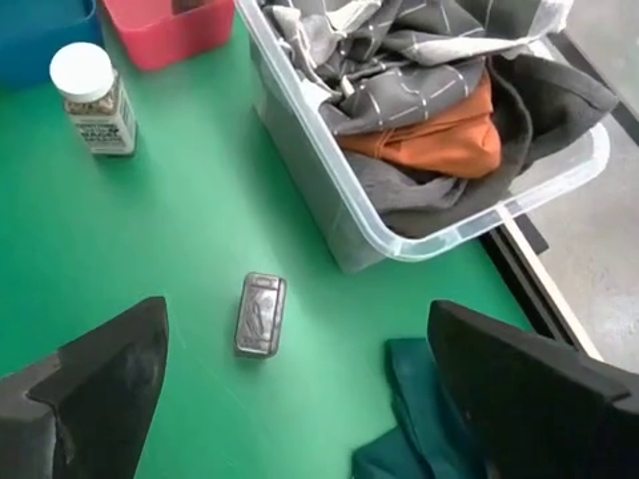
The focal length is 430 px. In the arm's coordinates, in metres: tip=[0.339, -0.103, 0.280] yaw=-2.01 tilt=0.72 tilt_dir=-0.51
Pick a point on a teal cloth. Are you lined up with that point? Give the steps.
Teal cloth: pixel (425, 450)
Spot straight below the gripper: (252, 378)
Offset right in the image ≈ 0.141 m
Offset up in the image ≈ -0.055 m
Image right, in the arm's axes = (cos(yaw), sin(yaw)) = (cos(-2.01), sin(-2.01)) = (-0.425, -0.905)
Image up, in the arm's axes = (-sin(yaw), cos(yaw)) = (0.905, -0.425)
Move = offset right * image right + offset up * image up = 0.141 * (-0.425, -0.905) + (-0.055) * (0.905, -0.425) = (-0.110, -0.104) m
New position = tip + move = (0.339, -0.103) + (-0.110, -0.104) = (0.229, -0.207) m
Distance to move = sqrt((-0.110)^2 + (-0.104)^2) = 0.151 m
Lined up (within 0.02 m)? 0.151 >= 0.02, so no
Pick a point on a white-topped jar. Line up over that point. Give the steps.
White-topped jar: pixel (85, 77)
Spot straight below the gripper: (252, 378)
Offset right in the image ≈ -0.135 m
Offset up in the image ≈ 0.210 m
Image right, in the arm's axes = (cos(yaw), sin(yaw)) = (cos(-2.01), sin(-2.01)) = (-0.425, -0.905)
Image up, in the arm's axes = (-sin(yaw), cos(yaw)) = (0.905, -0.425)
Move = offset right * image right + offset up * image up = -0.135 * (-0.425, -0.905) + 0.210 * (0.905, -0.425) = (0.247, 0.033) m
New position = tip + move = (0.339, -0.103) + (0.247, 0.033) = (0.586, -0.070) m
Distance to move = sqrt(0.247^2 + 0.033^2) = 0.249 m
Lined up before the move (within 0.02 m)? 0.249 >= 0.02, so no
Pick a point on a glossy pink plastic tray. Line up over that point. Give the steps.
Glossy pink plastic tray: pixel (165, 37)
Spot straight below the gripper: (252, 378)
Offset right in the image ≈ -0.093 m
Offset up in the image ≈ 0.315 m
Image right, in the arm's axes = (cos(yaw), sin(yaw)) = (cos(-2.01), sin(-2.01)) = (-0.425, -0.905)
Image up, in the arm's axes = (-sin(yaw), cos(yaw)) = (0.905, -0.425)
Move = offset right * image right + offset up * image up = -0.093 * (-0.425, -0.905) + 0.315 * (0.905, -0.425) = (0.325, -0.050) m
New position = tip + move = (0.339, -0.103) + (0.325, -0.050) = (0.664, -0.153) m
Distance to move = sqrt(0.325^2 + (-0.050)^2) = 0.329 m
Lined up before the move (within 0.02 m)? 0.329 >= 0.02, so no
